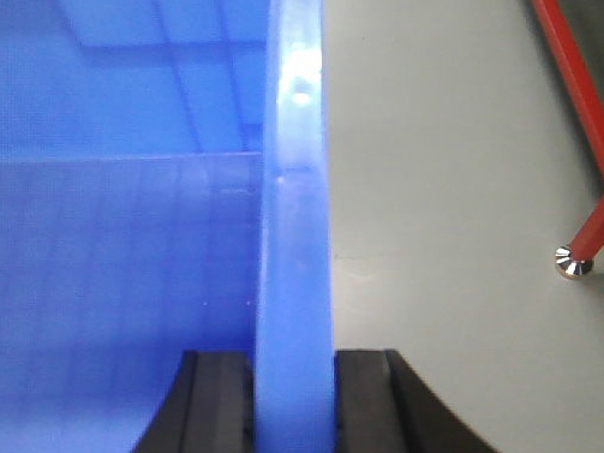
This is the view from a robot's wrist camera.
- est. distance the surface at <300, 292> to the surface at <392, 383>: 0.9 inches
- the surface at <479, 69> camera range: 53.6 inches
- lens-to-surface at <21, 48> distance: 10.9 inches
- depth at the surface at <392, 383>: 4.1 inches
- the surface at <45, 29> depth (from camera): 10.6 inches
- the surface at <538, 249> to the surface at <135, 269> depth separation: 32.7 inches
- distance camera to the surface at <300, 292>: 4.1 inches
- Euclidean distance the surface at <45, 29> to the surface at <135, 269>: 4.6 inches
